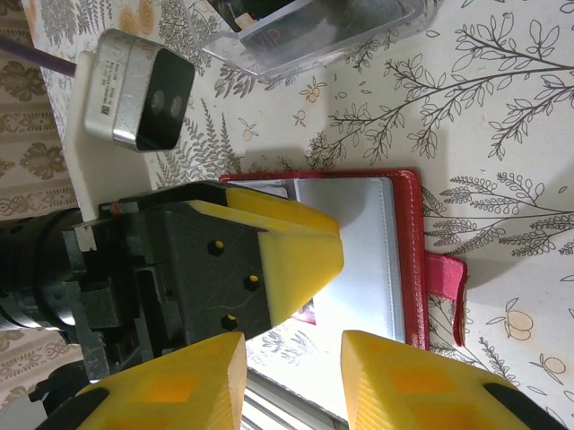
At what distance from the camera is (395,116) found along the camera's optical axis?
0.531 feet

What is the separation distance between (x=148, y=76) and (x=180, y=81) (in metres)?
0.026

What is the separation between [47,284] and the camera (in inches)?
5.91

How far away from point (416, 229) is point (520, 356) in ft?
0.226

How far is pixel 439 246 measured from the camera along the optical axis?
0.162 metres

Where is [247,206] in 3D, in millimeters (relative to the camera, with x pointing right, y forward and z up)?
(-22, 182, 4)

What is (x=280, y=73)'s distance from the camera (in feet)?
0.669

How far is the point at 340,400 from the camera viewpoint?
0.793 ft

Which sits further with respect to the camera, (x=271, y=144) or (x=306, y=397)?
(x=306, y=397)

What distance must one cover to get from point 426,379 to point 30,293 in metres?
0.161

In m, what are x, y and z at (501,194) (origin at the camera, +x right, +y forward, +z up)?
(0.085, 0.139, 0.008)

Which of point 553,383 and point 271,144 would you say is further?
point 271,144

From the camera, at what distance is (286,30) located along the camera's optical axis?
159mm

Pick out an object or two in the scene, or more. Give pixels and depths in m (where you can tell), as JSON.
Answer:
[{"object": "small red book-fold card holder", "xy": [409, 250], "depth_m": 0.166}, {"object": "clear plastic tray", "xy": [358, 27]}]

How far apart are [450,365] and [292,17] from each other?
14.1cm

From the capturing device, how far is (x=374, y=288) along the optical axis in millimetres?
184

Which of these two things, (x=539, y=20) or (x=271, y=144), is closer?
(x=539, y=20)

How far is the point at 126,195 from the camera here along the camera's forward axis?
0.161m
